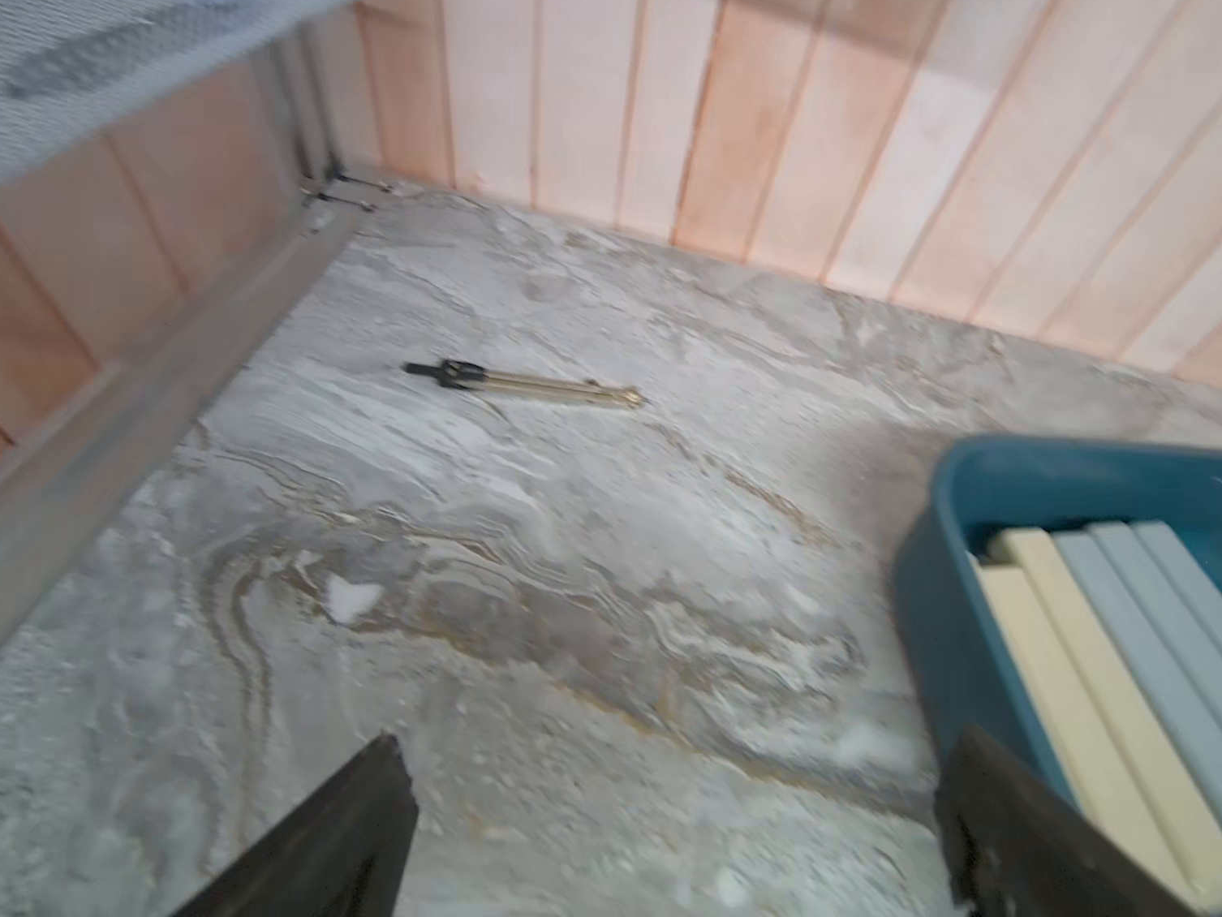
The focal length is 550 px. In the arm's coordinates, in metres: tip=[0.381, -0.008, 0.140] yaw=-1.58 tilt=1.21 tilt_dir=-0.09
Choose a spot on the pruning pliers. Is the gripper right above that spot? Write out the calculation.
Pruning pliers: at (467, 376)
Spot straight below the gripper: (605, 858)
Offset right in the picture ≈ -0.095 m
Offset up in the picture ≈ 0.200 m
Picture right, in the arm's axes = (cos(yaw), sin(yaw)) = (cos(-1.58), sin(-1.58)) = (-0.009, -1.000)
Picture up, in the arm's axes = (-sin(yaw), cos(yaw)) = (1.000, -0.009)
Move = offset right × picture right + offset up × picture up = -0.095 × (-0.009, -1.000) + 0.200 × (1.000, -0.009) = (0.201, 0.093) m
Target = tip + move = (0.381, -0.008) + (0.201, 0.093) = (0.582, 0.085) m
Distance to move = √(0.201² + 0.093²) = 0.221 m
Lined up (within 0.02 m)? 0.221 ≥ 0.02, so no
